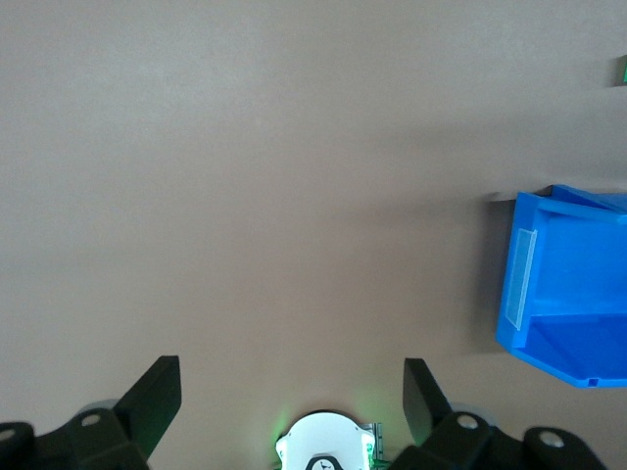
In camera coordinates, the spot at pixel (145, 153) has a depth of 0.543m.
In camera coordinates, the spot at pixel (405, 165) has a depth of 0.544m.
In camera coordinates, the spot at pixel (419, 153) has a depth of 0.538m.
